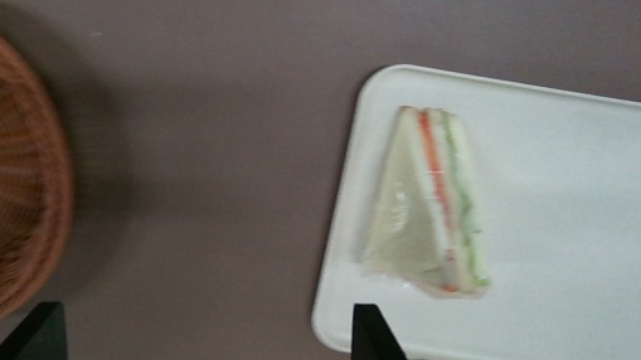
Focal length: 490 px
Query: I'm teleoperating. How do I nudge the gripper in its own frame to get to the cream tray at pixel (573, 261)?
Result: right 11.8 inches, down 3.4 inches, forward 10.0 inches
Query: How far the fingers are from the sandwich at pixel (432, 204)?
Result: 9.4 inches
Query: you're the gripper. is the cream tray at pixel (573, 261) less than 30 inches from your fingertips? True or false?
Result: true
